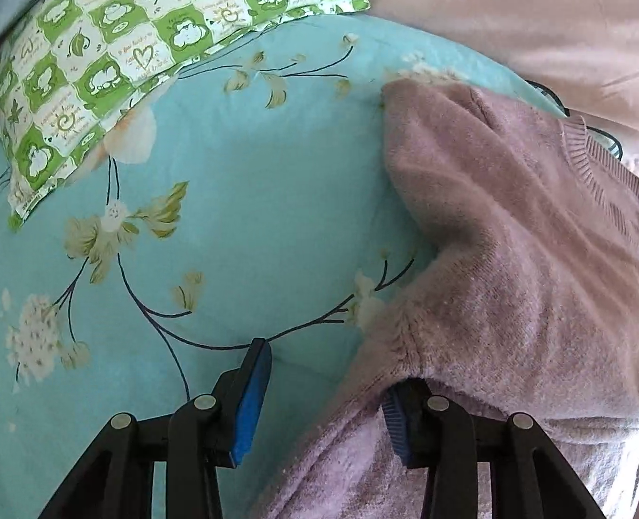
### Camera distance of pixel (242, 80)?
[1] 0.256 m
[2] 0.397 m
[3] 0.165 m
3

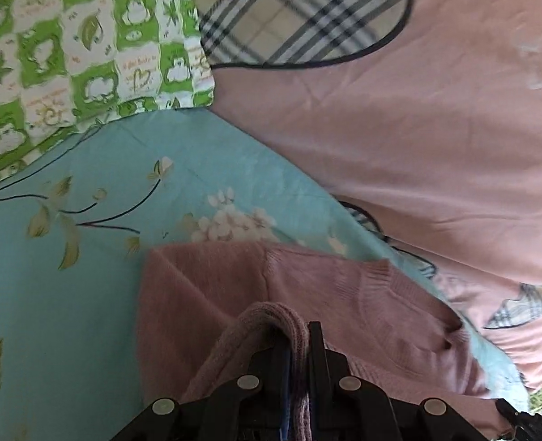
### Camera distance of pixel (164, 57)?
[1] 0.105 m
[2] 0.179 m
2

